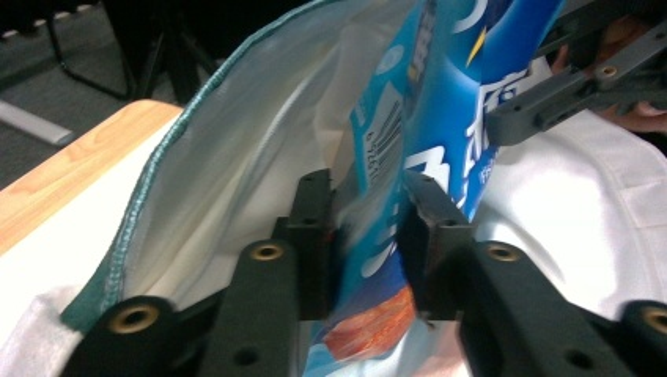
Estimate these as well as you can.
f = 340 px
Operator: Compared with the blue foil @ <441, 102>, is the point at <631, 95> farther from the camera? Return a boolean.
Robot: true
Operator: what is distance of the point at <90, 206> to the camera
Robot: around 27.5 centimetres
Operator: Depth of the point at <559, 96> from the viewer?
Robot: around 14.0 centimetres
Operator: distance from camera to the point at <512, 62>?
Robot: around 12.1 centimetres
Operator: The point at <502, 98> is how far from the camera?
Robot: around 13.9 centimetres
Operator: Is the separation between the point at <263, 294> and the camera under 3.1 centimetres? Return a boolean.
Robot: false
